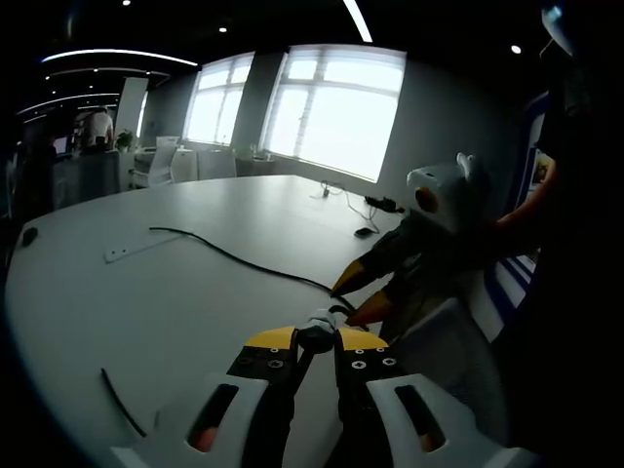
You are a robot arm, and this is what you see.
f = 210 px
Please estimate how far the spot at pixel column 365, row 188 lies from the gland seen at column 319, row 327. Reply in plain English.
It comes to 2.42 meters.

Is the gland seen at column 319, row 327 at less than 0.059 meters from the camera? Write 1 for yes and 0 for no.
0

Please tell me the depth of the spot at pixel column 365, row 188 as seen from the camera. Reply in plain English.
It's roughly 2.38 meters from the lens.

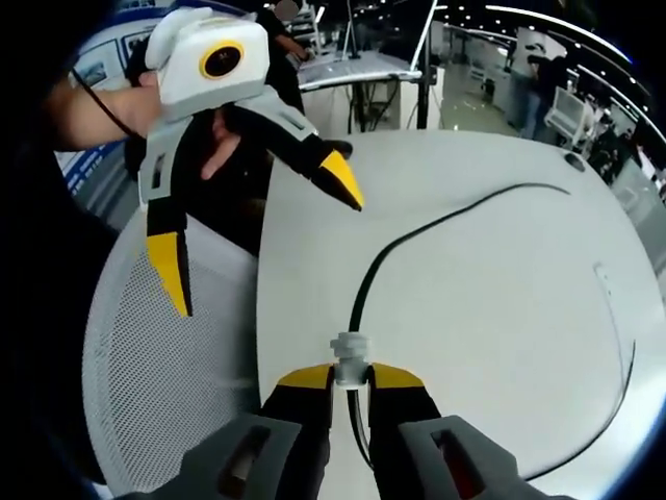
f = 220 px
Please estimate how far the spot at pixel column 325, row 351 lies from the gland seen at column 349, row 357. Reply in plain English.
It comes to 0.12 meters.

Is the gland seen at column 349, row 357 at less than 0.05 meters from the camera? Write 1 for yes and 0 for no.
0

Please tell me the depth of the spot at pixel column 504, row 235 as seen from the camera. Reply in plain English.
It's roughly 0.27 meters from the lens.

